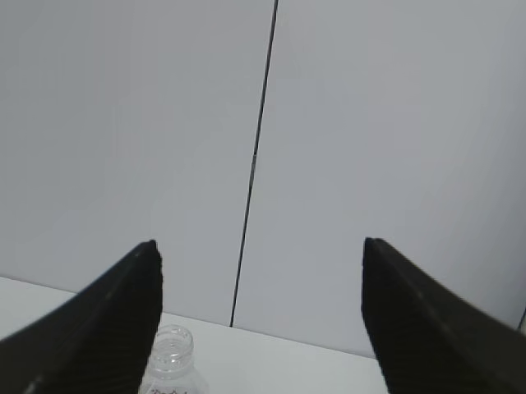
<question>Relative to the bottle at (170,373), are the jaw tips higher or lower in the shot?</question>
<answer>Higher.</answer>
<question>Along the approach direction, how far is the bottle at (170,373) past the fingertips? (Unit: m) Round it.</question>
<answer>0.10m.</answer>
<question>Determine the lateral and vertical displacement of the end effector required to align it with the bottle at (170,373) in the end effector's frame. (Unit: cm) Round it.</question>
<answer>Left by 6cm / down by 16cm.</answer>
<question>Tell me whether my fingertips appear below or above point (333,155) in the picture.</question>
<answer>Below.</answer>
